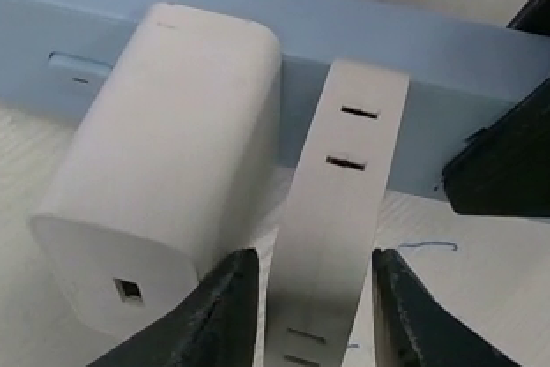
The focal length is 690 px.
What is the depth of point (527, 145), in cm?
14.8
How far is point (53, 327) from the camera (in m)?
0.204
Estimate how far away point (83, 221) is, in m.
0.116
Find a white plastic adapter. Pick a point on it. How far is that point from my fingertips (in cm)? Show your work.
Where the fingertips would meet: at (317, 259), depth ≈ 14.8 cm
White plastic adapter: at (154, 193), depth ≈ 12.0 cm
Ahead = object depth - fingertip depth = 12.0 - 14.8 = -2.8 cm
Right of the fingertips ≈ -2.7 cm
Down from the fingertips ≈ -1.6 cm
Straight-line distance = √(ahead² + right² + down²) = √((-2.8)² + (-2.7)² + (-1.6)²) = 4.2 cm
